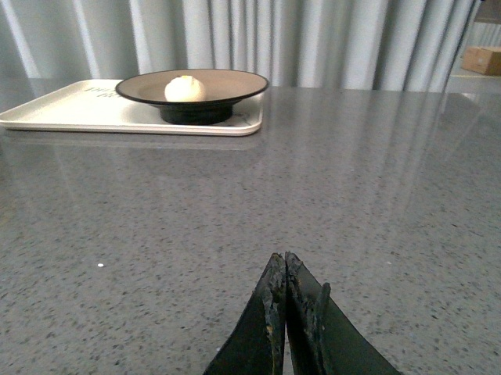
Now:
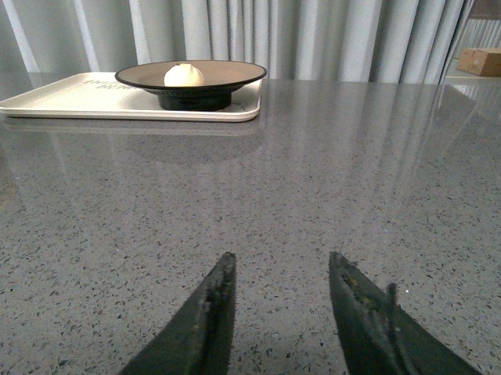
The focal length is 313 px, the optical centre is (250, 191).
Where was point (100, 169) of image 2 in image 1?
[100, 190]
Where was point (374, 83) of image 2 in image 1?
[378, 92]
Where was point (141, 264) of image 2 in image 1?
[140, 301]
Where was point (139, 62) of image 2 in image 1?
[140, 70]
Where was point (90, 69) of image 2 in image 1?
[91, 75]
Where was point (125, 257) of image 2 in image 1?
[124, 293]
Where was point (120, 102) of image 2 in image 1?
[120, 114]
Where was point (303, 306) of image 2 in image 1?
hidden
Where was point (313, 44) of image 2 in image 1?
[316, 52]
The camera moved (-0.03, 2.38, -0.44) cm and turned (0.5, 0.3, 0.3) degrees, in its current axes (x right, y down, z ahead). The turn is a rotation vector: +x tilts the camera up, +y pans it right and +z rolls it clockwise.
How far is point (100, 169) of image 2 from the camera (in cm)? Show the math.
Same point in image 1: (100, 190)
Lens distortion: small
With the camera's turn undone = (100, 190) rotated by (-0.5, -0.3, -0.3) degrees = (98, 194)
Shift in y = 194 - 169 = 25 px
Pixels from centre = 194 - 191 = 3 px
Depth = (focal length * move down - pixels from centre * move ahead) / shift = (313 * 2.38 - 3 * (-0.44)) / 25 = (744.94 - (-1.32)) / 25 = 746.26 / 25 = 29.9 cm
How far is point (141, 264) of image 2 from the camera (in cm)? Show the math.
Same point in image 1: (140, 301)
Lens distortion: small
With the camera's turn undone = (140, 301) rotated by (-0.5, -0.3, -0.3) degrees = (138, 305)
Shift in y = 305 - 264 = 41 px
Pixels from centre = 305 - 191 = 114 px
Depth = (focal length * move down - pixels from centre * move ahead) / shift = (313 * 2.38 - 114 * (-0.44)) / 41 = (744.94 - (-50.16)) / 41 = 795.1 / 41 = 19.4 cm
